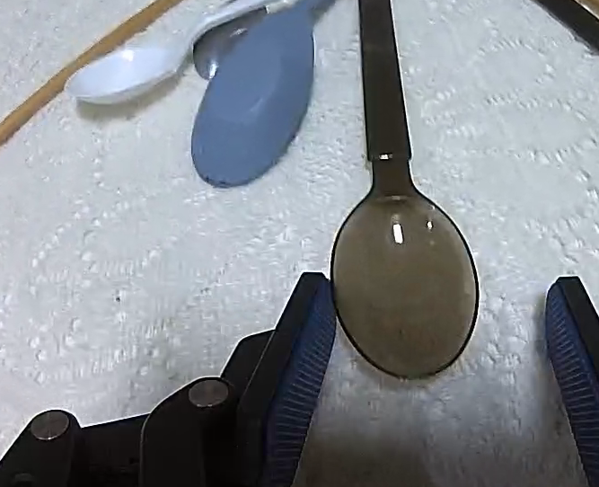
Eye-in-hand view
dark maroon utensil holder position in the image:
not found
pixel of the white textured cloth:
(77, 345)
distance from the blue rice paddle at (257, 102) to the spot at (12, 367):
0.106 meters
the spot at (97, 385) camera distance:
0.134 meters
the smoky translucent spoon or the spot at (127, 423) nearer camera:
the spot at (127, 423)
front-most of the spot at (256, 231), the spot at (92, 149):
the spot at (256, 231)
